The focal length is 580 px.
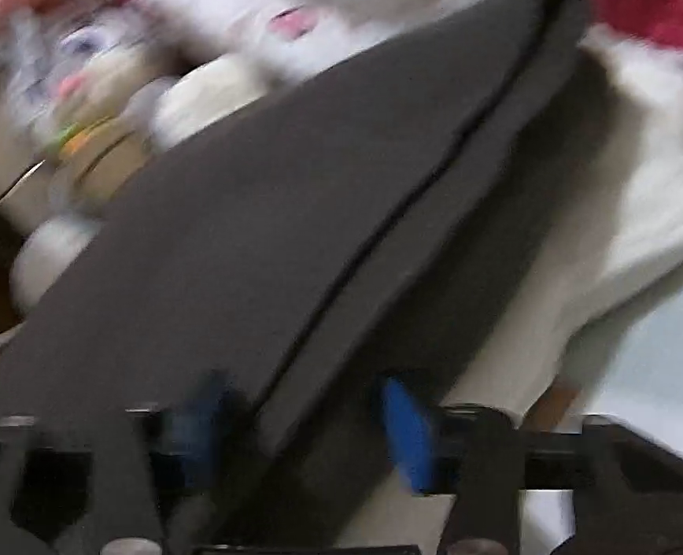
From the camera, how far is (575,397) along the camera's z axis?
22.5 centimetres

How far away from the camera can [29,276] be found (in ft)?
1.675

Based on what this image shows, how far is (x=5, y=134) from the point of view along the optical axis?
66.4 cm

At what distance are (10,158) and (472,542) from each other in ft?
2.551

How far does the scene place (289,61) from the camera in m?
0.509

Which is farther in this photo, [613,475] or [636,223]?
[636,223]

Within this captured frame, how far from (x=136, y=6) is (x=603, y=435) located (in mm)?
678

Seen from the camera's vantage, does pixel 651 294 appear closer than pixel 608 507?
No

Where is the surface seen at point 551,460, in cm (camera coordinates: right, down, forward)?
(3.5, 3.0, 9.0)

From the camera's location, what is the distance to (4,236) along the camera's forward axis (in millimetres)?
697

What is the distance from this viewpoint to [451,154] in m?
0.168

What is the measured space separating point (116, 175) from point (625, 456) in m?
0.519

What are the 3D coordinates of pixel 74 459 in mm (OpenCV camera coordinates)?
(-42, 29, 85)

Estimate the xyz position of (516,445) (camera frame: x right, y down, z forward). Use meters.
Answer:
(0.028, 0.027, 0.089)

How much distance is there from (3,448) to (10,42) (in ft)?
2.080

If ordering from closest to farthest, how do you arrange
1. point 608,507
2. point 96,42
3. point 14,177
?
point 608,507 < point 96,42 < point 14,177

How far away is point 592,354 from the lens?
9.23 inches

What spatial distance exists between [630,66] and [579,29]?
0.082 m

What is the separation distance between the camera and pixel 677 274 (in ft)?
0.758

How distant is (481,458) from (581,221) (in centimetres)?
15.7

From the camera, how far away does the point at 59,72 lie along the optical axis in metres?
0.543

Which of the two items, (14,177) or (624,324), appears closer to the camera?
(624,324)

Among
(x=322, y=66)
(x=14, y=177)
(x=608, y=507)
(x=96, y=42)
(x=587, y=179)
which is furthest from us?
(x=14, y=177)
